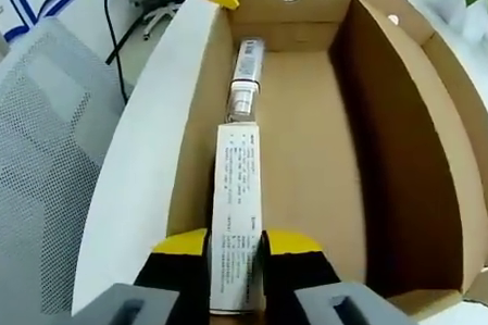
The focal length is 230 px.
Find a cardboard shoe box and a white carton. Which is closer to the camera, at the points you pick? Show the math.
Cardboard shoe box: pixel (385, 166), depth ≈ 16.0 cm
White carton: pixel (236, 229), depth ≈ 11.4 cm
Compare the depths: 11.4 < 16.0
Answer: white carton
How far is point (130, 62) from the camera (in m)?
1.675
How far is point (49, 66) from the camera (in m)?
0.198
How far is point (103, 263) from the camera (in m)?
0.167
